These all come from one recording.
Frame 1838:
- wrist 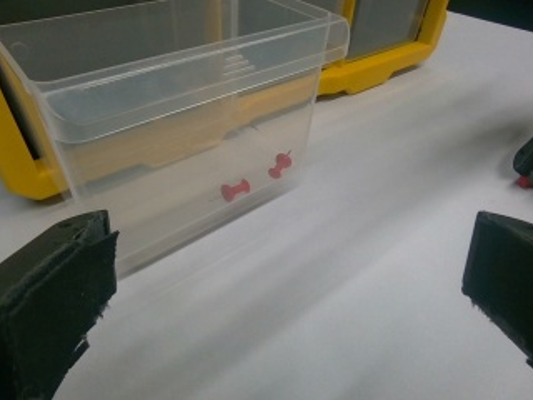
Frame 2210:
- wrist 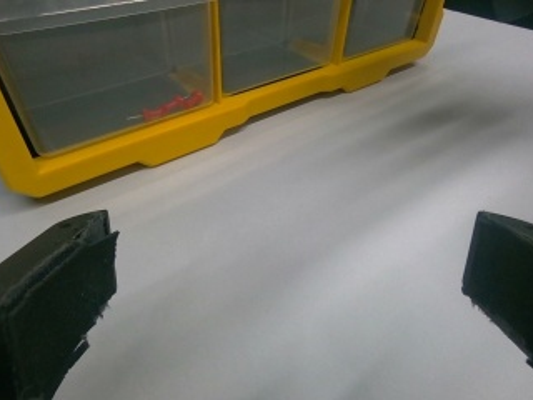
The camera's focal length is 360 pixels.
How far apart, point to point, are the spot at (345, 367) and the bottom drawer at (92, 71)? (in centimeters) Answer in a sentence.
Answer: distance from the spot at (345, 367) to the bottom drawer at (92, 71) is roughly 19.1 centimeters
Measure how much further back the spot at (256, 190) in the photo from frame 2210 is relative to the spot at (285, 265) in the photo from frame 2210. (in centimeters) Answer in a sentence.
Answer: The front-to-back separation from the spot at (285, 265) in the photo from frame 2210 back to the spot at (256, 190) in the photo from frame 2210 is 4.1 centimeters.
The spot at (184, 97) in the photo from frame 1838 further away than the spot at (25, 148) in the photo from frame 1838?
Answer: no
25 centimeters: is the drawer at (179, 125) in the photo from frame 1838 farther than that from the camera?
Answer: no
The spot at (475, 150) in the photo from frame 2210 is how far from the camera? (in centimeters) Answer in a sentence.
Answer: Measured from the camera, the spot at (475, 150) in the photo from frame 2210 is 27.1 centimeters away.
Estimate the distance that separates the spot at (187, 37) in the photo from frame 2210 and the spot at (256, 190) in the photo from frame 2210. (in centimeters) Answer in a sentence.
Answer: Taking depth into account, the spot at (187, 37) in the photo from frame 2210 and the spot at (256, 190) in the photo from frame 2210 are 10.1 centimeters apart.
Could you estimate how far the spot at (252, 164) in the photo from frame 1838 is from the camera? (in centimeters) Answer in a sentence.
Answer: The depth of the spot at (252, 164) in the photo from frame 1838 is 17.7 centimeters.
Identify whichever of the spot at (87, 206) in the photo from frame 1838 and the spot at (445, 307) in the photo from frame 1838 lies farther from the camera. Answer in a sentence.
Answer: Checking the spot at (87, 206) in the photo from frame 1838 against the spot at (445, 307) in the photo from frame 1838, the farther from the camera turns out to be the spot at (445, 307) in the photo from frame 1838.
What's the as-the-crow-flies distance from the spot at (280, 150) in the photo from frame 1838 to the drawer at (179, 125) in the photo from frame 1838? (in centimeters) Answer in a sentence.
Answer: The spot at (280, 150) in the photo from frame 1838 and the drawer at (179, 125) in the photo from frame 1838 sit about 6.8 centimeters from each other.
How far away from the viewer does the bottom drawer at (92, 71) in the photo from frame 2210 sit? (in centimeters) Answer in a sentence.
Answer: The camera is separated from the bottom drawer at (92, 71) in the photo from frame 2210 by 19.0 centimeters.
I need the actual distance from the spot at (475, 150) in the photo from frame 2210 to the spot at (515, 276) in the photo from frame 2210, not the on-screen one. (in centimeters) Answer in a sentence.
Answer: The Euclidean distance from the spot at (475, 150) in the photo from frame 2210 to the spot at (515, 276) in the photo from frame 2210 measures 23.5 centimeters.
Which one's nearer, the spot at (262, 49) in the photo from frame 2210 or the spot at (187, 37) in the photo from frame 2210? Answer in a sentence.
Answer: The nearer to the camera, of the spot at (262, 49) in the photo from frame 2210 and the spot at (187, 37) in the photo from frame 2210, is the spot at (187, 37) in the photo from frame 2210.
